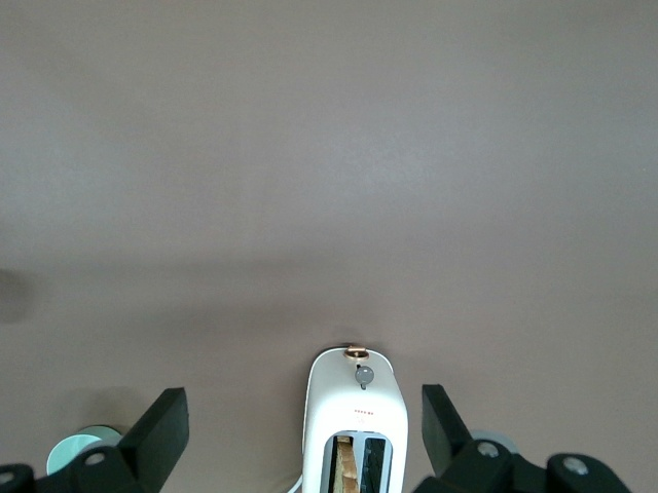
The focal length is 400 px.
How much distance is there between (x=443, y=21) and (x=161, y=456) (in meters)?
0.662

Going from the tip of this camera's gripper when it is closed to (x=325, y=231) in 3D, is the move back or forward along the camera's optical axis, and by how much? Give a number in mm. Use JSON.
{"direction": "forward", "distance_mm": 474}

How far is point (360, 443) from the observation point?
1.744 ft

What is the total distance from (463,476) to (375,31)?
63.3 cm

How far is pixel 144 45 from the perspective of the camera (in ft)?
1.956

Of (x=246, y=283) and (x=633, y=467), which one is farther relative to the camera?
(x=633, y=467)

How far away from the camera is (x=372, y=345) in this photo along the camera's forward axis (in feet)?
2.181

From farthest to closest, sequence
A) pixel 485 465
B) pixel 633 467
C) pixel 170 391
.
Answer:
1. pixel 633 467
2. pixel 170 391
3. pixel 485 465

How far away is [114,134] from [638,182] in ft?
2.733

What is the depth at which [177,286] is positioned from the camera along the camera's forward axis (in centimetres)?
64.7

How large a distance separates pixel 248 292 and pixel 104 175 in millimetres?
292

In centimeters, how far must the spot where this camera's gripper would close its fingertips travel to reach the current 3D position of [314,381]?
45.9

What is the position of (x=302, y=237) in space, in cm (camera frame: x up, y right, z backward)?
(1.7, -4.6, -63.9)

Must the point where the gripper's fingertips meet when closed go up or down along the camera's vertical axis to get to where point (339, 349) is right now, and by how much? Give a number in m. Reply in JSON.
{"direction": "down", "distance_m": 0.107}

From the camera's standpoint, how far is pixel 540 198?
63.4 centimetres

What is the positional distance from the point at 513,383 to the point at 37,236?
825 mm

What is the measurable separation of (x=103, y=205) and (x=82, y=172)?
60 mm

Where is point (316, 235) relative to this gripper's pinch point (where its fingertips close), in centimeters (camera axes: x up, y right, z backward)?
(8.0, -1.4, -47.5)

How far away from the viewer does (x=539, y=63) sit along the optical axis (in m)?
0.606

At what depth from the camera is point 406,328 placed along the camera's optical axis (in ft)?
2.168

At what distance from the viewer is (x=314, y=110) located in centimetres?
61.3

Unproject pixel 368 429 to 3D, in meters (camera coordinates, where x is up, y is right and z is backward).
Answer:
(-0.236, 0.048, -0.514)

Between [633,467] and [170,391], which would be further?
[633,467]

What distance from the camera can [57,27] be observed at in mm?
591

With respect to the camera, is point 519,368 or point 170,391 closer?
point 170,391

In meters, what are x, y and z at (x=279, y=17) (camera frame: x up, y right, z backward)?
(0.346, -0.079, -0.593)

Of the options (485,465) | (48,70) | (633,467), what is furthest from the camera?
(633,467)
